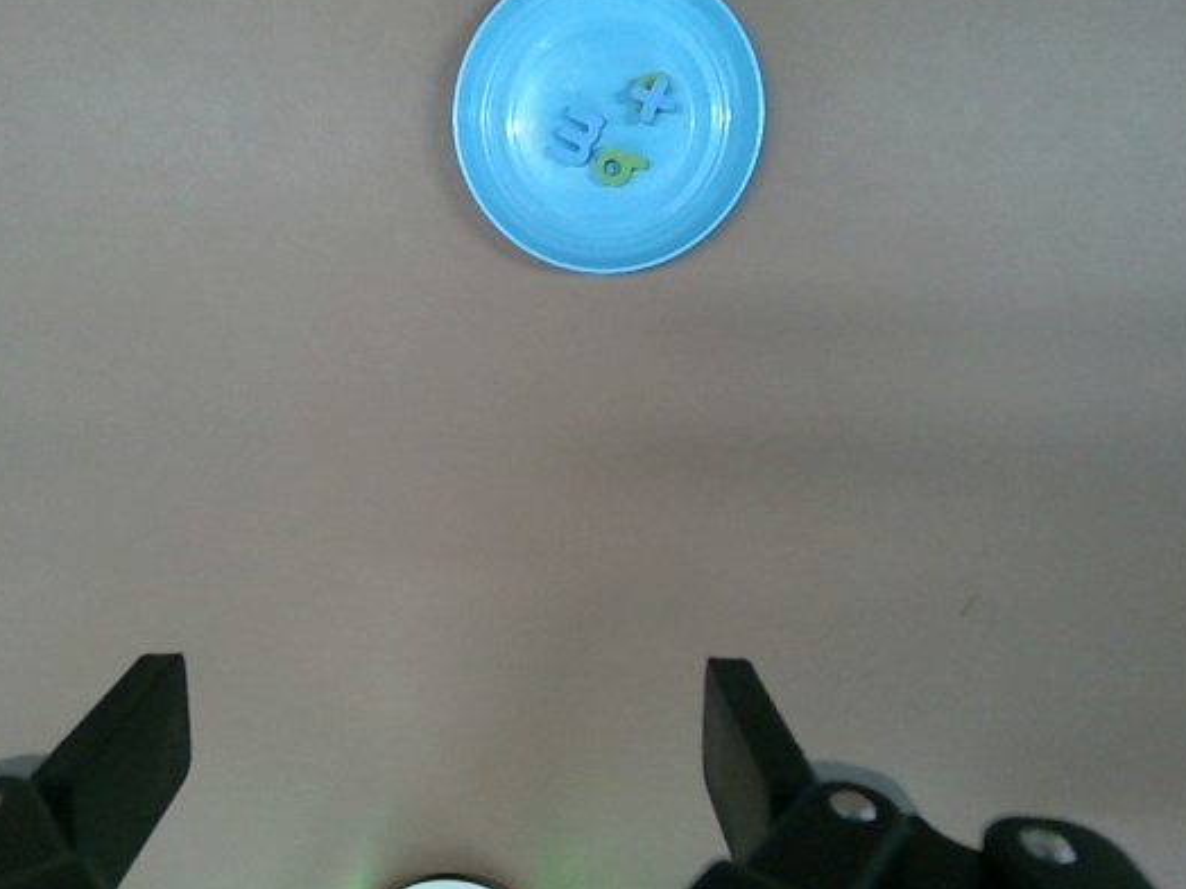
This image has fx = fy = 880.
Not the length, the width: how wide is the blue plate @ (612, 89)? 0.199 meters
